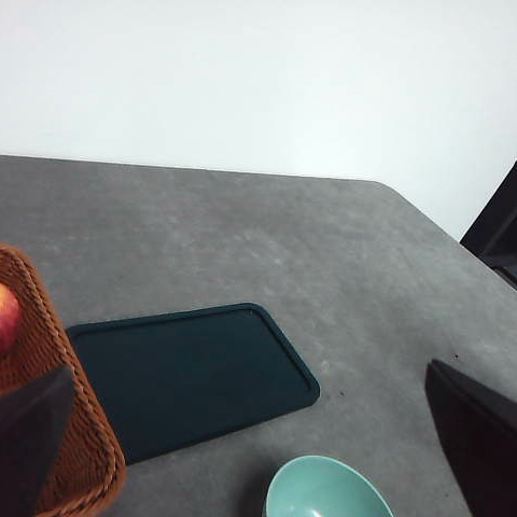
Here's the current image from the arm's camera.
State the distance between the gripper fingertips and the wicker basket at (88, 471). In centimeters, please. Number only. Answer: 30
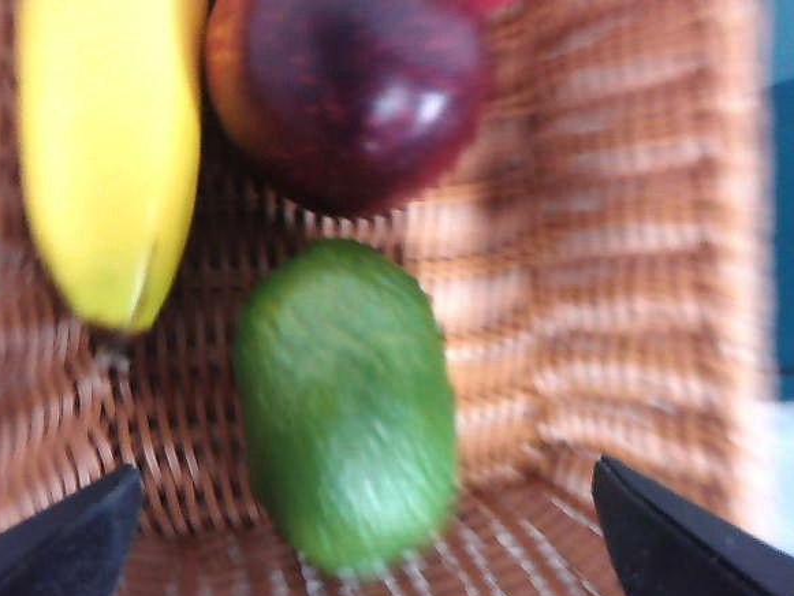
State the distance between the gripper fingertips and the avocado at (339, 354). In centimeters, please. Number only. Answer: 3
